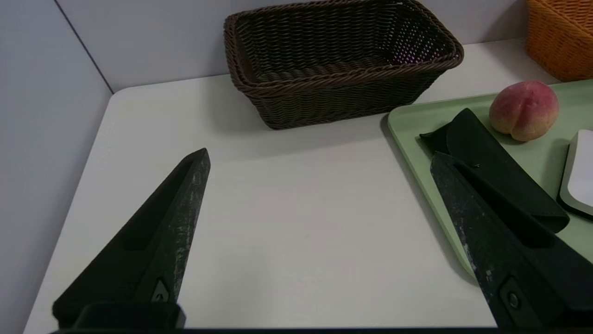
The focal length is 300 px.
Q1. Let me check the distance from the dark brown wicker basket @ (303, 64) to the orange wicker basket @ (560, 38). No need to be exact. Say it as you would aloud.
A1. three hundred ninety-nine millimetres

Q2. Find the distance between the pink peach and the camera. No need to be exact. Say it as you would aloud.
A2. three hundred sixty-two millimetres

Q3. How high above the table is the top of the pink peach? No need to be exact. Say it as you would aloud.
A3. seventy-four millimetres

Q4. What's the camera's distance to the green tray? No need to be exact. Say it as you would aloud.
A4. three hundred eighty-three millimetres

